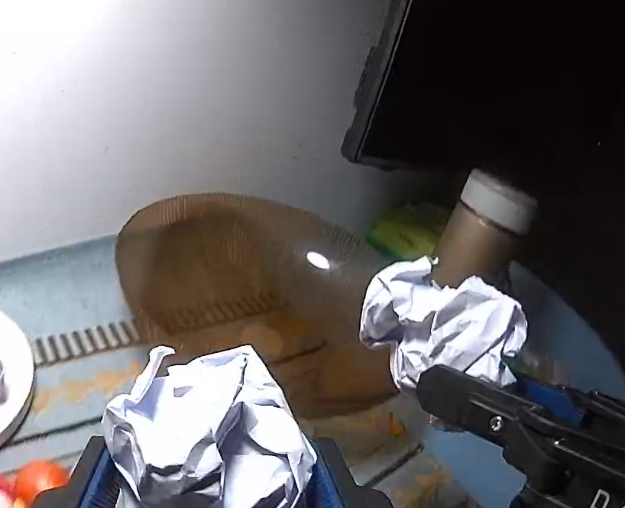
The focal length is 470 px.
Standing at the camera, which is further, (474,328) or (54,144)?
(54,144)

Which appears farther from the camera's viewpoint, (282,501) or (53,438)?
(53,438)

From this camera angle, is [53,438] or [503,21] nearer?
[53,438]

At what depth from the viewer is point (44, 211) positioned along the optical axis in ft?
1.13

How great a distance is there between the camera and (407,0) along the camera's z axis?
0.35m

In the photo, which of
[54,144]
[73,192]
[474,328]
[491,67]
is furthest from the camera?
[491,67]

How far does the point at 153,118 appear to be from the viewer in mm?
377

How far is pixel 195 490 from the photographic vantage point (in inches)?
3.35

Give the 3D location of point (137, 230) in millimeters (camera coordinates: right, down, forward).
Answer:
(-143, -22, 369)

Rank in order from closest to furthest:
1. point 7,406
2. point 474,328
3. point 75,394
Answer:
1. point 474,328
2. point 7,406
3. point 75,394

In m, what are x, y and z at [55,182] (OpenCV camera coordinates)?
(-0.205, -0.065, 0.340)

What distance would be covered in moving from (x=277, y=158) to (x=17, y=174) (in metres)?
0.27

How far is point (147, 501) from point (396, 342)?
0.437 ft

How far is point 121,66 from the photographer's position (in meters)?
0.33

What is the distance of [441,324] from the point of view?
183 millimetres

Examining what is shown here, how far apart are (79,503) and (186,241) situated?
380 mm

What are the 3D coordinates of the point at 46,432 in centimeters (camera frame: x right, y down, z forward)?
(-16.5, 11.1, 24.6)

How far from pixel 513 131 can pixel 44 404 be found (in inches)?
19.08

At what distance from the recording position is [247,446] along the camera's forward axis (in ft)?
0.33

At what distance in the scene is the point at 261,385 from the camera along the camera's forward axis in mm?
114

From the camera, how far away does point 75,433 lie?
256 millimetres

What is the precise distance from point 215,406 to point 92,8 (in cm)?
32.1

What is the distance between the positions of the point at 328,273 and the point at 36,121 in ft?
1.02
